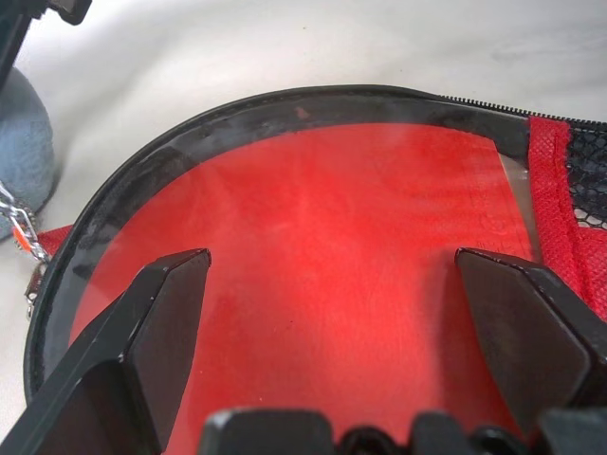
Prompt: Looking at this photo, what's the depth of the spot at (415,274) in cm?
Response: 10.4 cm

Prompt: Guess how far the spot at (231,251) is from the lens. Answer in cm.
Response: 12.0 cm

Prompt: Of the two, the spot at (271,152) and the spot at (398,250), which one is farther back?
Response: the spot at (271,152)

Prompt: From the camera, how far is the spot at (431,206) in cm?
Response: 11.6 cm

